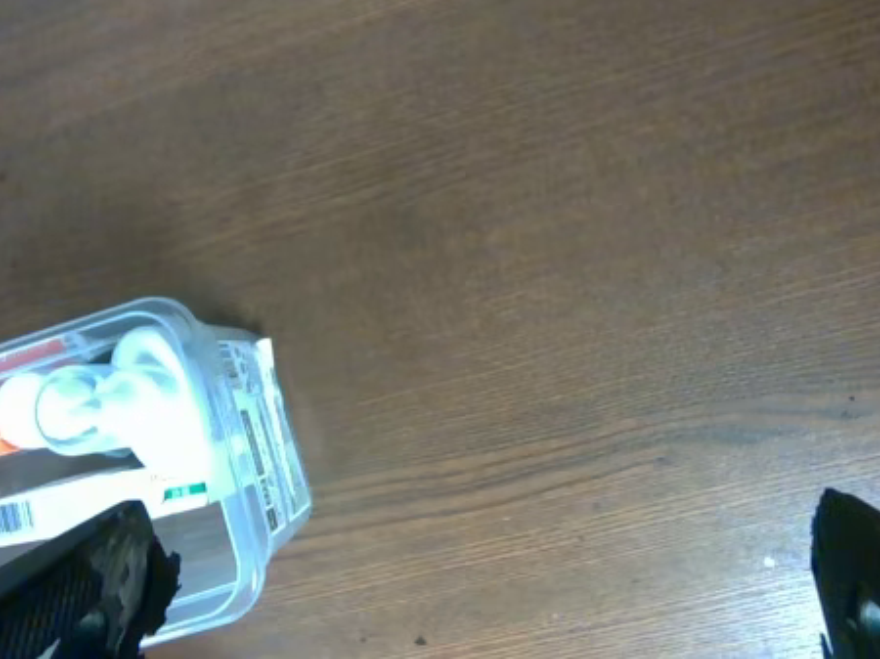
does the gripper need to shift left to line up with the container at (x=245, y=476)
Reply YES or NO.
YES
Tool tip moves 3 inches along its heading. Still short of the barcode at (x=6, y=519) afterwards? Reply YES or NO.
YES
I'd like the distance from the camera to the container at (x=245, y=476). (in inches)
10.3 inches
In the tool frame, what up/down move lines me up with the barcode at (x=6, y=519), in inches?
Down: 5.9 inches
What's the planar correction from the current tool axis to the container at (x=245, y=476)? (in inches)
Left: 3.5 inches / down: 4.0 inches
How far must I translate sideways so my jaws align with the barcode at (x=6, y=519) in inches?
Left: 8.6 inches
